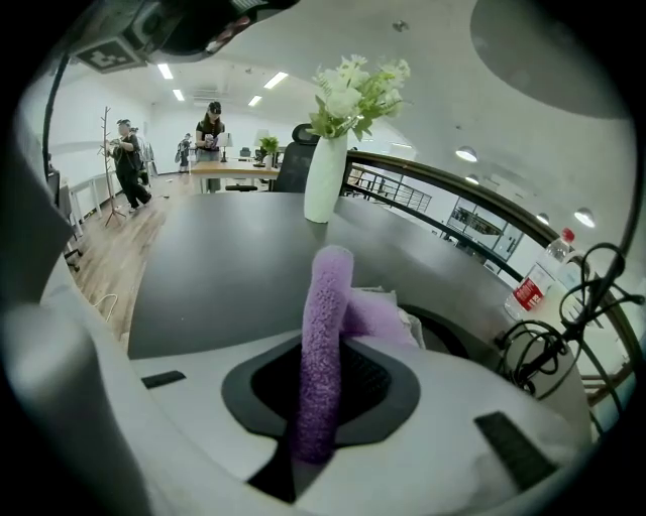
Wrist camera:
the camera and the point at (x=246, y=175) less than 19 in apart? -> No
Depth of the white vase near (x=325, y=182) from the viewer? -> ~11.1 in
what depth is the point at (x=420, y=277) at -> ~9.4 in
